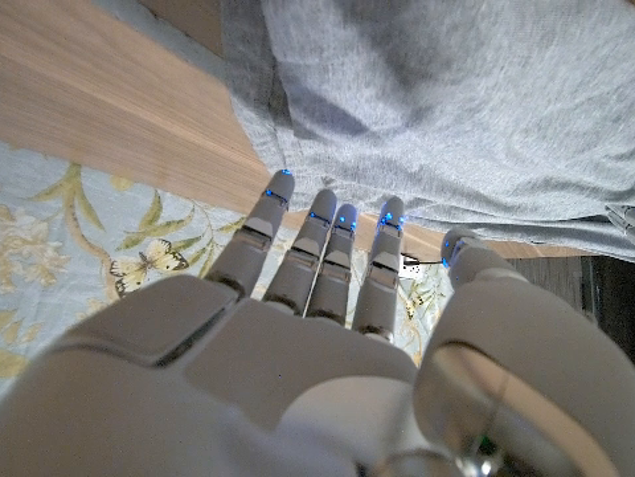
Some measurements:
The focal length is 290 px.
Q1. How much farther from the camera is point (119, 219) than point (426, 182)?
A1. ~0.166m

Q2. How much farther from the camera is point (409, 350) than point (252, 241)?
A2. ~0.702m

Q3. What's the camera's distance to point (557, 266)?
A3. ~1.425m

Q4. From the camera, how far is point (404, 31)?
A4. ~0.123m

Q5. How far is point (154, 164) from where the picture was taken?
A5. ~0.336m

